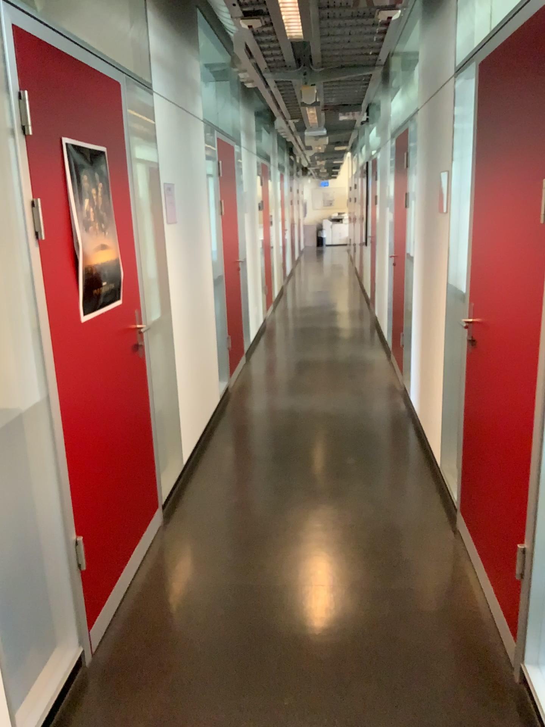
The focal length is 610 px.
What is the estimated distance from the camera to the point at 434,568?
265cm

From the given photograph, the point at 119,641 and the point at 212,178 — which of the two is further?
the point at 212,178

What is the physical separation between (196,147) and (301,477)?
228cm

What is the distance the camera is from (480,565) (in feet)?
7.52

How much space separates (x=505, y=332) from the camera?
2139mm

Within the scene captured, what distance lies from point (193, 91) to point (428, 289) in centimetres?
199

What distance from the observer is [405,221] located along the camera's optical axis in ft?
15.0

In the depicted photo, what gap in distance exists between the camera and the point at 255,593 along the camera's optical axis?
2521mm

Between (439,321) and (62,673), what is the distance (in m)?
2.53

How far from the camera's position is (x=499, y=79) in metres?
2.01

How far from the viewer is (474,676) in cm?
206

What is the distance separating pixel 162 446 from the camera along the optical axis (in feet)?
10.4

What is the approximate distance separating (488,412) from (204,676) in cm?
141

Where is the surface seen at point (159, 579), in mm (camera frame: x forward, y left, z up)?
(2625, 486, -968)

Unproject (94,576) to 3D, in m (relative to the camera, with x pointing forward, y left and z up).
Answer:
(2.25, 0.66, -0.82)

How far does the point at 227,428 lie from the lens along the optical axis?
173 inches

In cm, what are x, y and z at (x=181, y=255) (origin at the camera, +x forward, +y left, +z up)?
(381, 56, 63)

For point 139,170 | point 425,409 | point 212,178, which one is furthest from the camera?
point 212,178

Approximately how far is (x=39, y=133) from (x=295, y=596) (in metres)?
1.96

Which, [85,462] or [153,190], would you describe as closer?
[85,462]

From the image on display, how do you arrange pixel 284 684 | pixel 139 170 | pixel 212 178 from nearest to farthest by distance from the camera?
1. pixel 284 684
2. pixel 139 170
3. pixel 212 178

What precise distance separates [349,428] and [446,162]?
6.27ft

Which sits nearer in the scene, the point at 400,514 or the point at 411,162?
the point at 400,514
